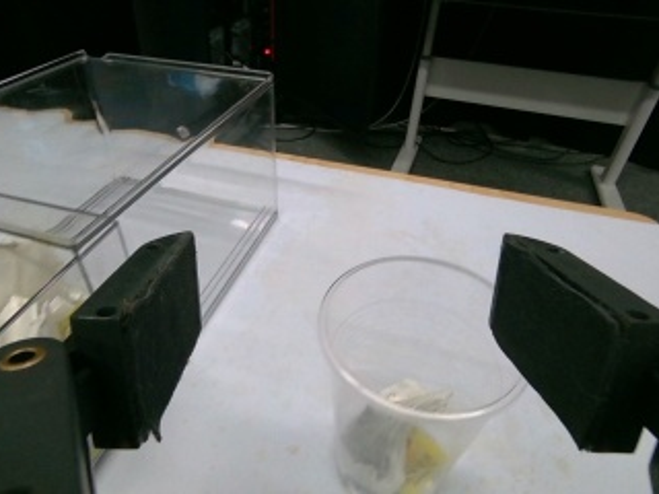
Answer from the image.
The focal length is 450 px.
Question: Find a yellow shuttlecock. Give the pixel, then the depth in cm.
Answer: Not in view.

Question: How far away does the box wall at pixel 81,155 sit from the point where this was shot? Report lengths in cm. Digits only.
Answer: 33.6

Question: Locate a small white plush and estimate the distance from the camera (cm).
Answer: Small white plush not visible.

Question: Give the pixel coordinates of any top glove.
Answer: No top glove visible.

